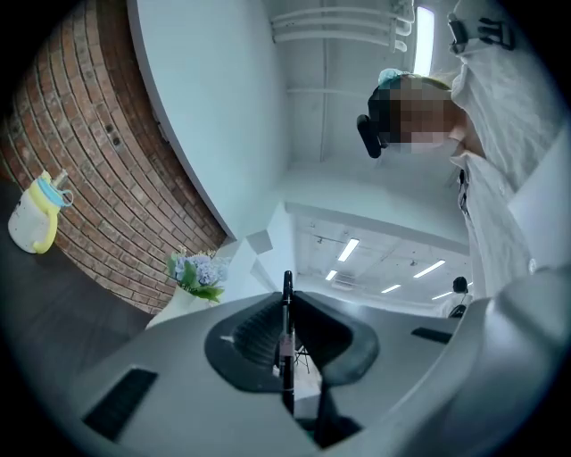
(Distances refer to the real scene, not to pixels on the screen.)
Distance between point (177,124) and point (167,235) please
62.5 centimetres
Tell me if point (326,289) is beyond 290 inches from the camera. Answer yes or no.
no
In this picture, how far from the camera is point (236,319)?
6.3 centimetres
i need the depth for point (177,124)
45.0 centimetres
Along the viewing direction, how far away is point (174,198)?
67.1 centimetres
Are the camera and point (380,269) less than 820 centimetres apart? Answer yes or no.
yes
